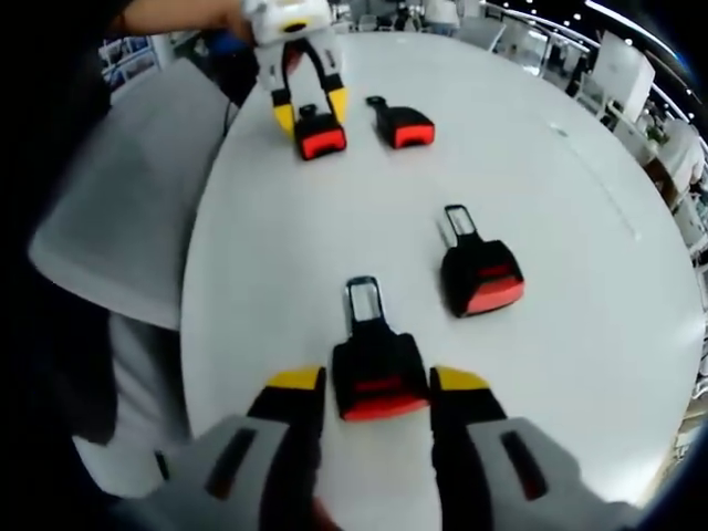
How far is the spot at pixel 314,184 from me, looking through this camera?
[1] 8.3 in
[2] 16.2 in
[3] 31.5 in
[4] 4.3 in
[1] 8.3 in
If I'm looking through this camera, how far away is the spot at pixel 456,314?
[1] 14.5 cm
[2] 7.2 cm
[1] 14.5 cm
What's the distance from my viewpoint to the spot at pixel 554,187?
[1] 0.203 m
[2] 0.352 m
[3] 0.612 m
[1] 0.203 m
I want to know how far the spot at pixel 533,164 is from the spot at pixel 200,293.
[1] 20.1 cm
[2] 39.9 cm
[2] 39.9 cm
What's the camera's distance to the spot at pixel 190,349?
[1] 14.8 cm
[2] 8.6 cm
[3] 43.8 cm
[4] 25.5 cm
[1] 14.8 cm
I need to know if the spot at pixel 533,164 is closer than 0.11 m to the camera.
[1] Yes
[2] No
[2] No
